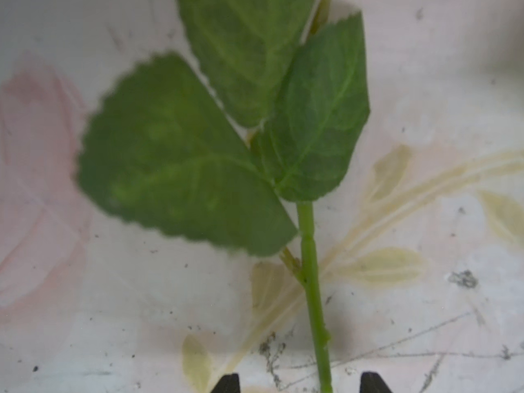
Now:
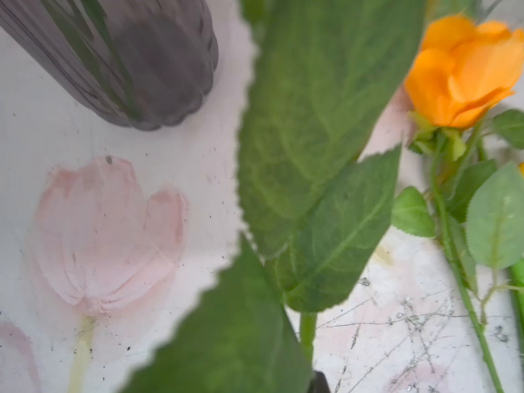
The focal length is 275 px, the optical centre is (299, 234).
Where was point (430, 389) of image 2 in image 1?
out of view
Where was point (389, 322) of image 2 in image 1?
[505, 354]
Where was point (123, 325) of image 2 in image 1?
[18, 334]
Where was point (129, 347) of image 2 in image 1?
[36, 367]
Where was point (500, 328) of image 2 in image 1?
out of view
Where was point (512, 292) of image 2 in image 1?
out of view
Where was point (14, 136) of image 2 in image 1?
out of view
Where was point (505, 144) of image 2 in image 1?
out of view
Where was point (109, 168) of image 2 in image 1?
out of view
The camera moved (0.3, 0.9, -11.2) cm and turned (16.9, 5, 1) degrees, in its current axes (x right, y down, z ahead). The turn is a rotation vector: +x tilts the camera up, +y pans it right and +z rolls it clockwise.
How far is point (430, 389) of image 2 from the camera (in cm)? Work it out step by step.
Same point in image 1: out of view, so can't triangulate
Estimated depth ≈ 20.5 cm
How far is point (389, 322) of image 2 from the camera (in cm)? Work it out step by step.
Same point in image 1: (505, 354)
Lens distortion: small, but non-square pixels can throw off triangulation
Estimated depth ≈ 20.6 cm
